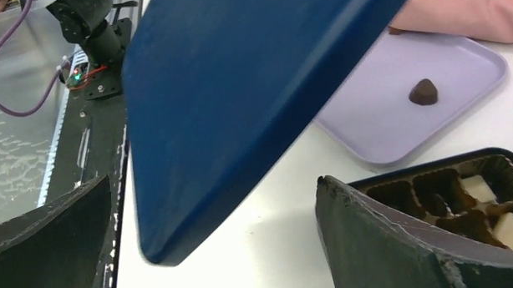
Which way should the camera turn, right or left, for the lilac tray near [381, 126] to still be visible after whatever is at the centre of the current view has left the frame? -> Right
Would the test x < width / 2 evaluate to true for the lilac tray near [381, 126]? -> No
